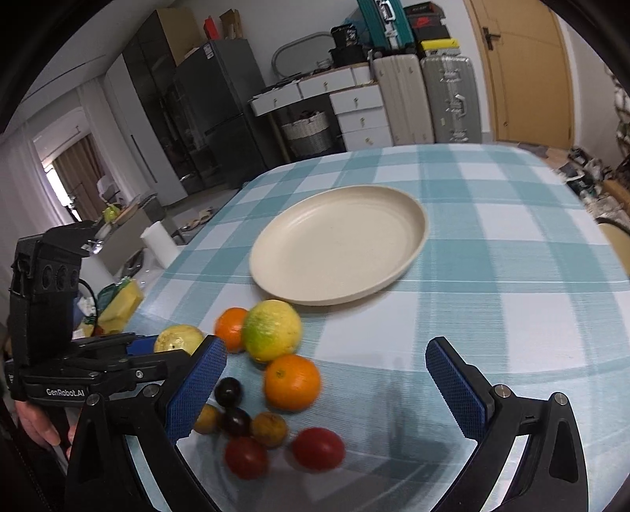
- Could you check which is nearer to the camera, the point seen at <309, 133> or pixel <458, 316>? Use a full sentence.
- Of the point seen at <309, 133> and pixel <458, 316>, the lower depth value goes to pixel <458, 316>.
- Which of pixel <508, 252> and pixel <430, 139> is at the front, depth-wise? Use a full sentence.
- Pixel <508, 252> and pixel <430, 139> differ in depth, and the closer of them is pixel <508, 252>.
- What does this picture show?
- A gripper reaches over a table with a checked cloth, where assorted fruits lie near an empty cream plate, with suitcases, drawers and a door in the background.
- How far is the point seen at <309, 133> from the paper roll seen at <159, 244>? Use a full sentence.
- Taking depth into account, the point seen at <309, 133> and the paper roll seen at <159, 244> are 158.0 cm apart.
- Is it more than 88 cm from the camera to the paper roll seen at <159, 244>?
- no
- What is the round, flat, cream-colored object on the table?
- It is a plate.
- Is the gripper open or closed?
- The gripper is open.
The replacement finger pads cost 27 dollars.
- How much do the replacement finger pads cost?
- They cost 27 dollars.
